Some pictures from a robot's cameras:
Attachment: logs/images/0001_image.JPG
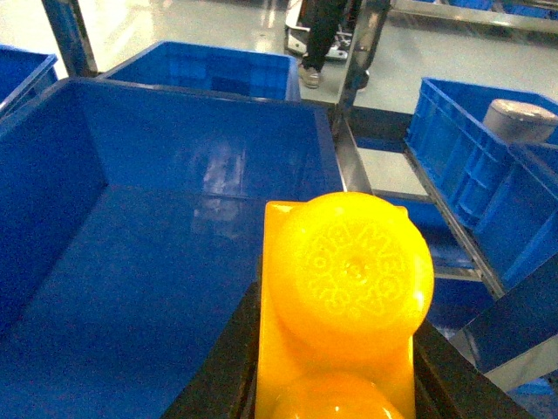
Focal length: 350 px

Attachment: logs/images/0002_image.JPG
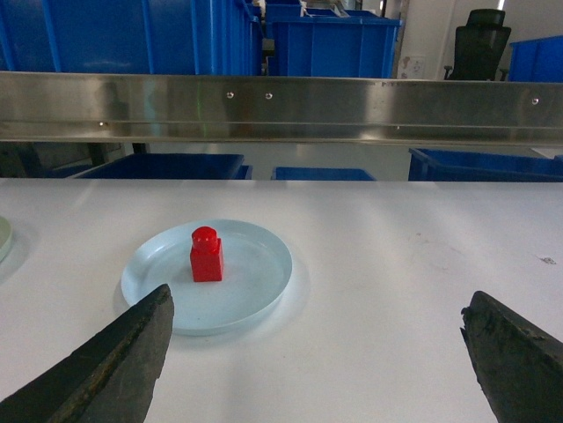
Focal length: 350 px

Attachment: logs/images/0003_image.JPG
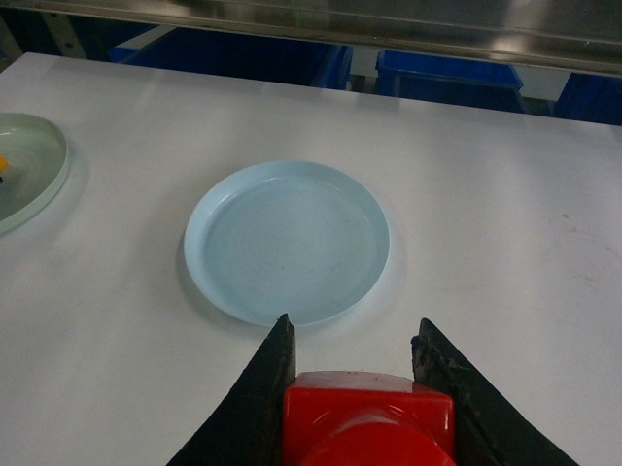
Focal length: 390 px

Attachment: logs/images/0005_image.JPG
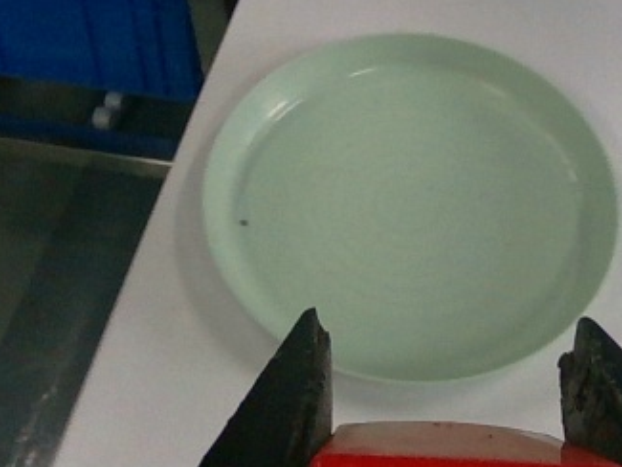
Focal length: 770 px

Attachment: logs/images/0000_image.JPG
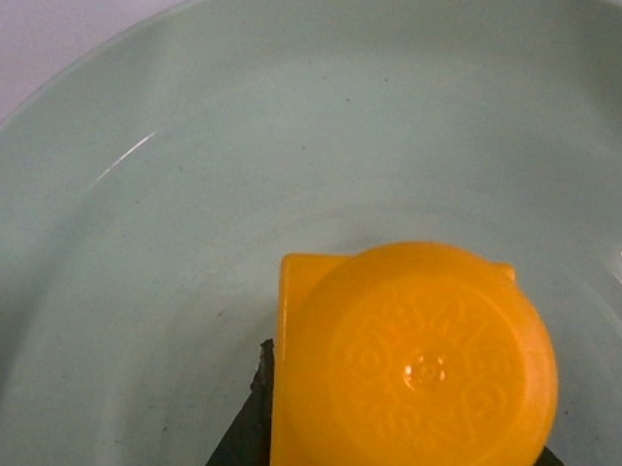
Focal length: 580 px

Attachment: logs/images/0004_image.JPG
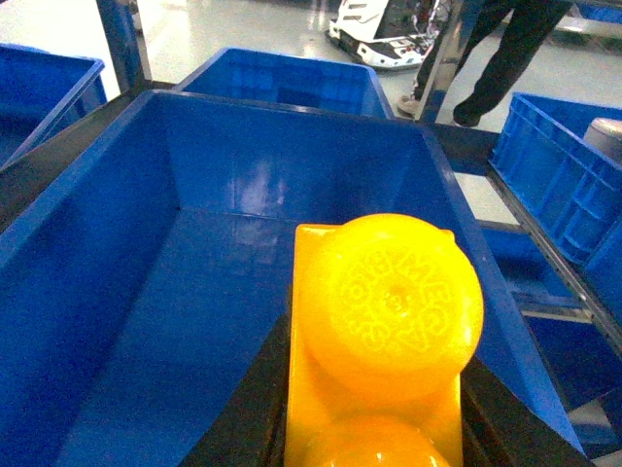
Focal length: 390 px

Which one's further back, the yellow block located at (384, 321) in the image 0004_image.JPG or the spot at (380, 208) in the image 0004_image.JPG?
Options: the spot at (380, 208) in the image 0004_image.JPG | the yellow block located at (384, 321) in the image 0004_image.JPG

the spot at (380, 208) in the image 0004_image.JPG

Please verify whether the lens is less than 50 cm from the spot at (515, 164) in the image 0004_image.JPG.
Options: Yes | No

No

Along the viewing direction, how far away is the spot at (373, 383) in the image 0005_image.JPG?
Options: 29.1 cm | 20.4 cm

29.1 cm

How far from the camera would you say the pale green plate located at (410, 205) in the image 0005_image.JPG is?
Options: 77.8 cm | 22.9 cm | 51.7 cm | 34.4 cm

34.4 cm

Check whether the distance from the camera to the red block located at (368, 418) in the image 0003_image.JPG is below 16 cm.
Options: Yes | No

Yes

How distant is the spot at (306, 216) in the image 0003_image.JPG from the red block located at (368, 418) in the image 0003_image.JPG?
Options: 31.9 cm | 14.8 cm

31.9 cm

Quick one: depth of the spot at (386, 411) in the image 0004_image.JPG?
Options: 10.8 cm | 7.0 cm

7.0 cm

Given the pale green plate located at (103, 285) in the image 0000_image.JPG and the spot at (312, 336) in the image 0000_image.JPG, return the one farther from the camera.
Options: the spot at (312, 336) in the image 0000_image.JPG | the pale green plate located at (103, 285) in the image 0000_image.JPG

the pale green plate located at (103, 285) in the image 0000_image.JPG

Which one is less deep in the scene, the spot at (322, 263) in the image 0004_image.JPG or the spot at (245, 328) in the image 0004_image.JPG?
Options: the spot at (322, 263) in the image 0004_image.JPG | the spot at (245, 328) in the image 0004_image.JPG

the spot at (322, 263) in the image 0004_image.JPG

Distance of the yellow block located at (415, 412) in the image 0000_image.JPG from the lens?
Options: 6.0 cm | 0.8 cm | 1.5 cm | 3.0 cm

6.0 cm

